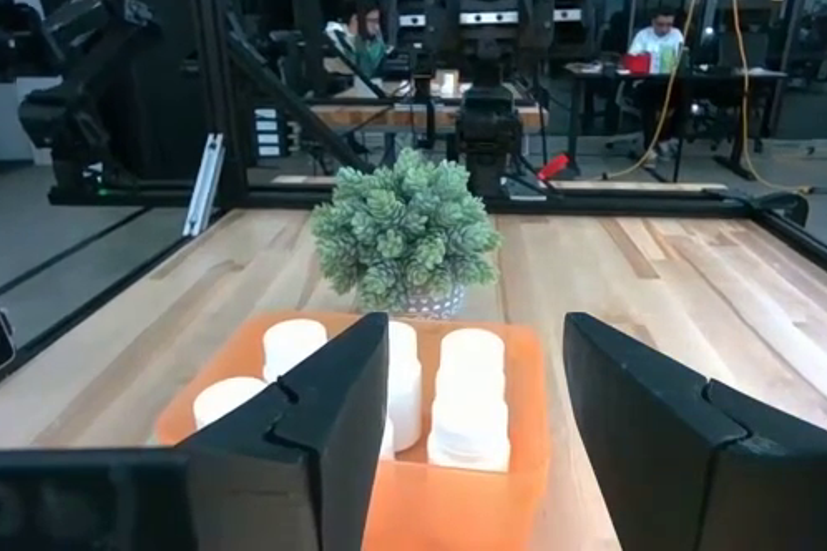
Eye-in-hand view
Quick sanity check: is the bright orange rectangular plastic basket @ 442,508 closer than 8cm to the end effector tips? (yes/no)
no
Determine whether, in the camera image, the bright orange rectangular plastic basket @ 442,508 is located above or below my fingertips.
below
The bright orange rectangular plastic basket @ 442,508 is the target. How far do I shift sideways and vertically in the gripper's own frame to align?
0.8cm left, then 13.0cm down
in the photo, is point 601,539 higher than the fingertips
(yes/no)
no
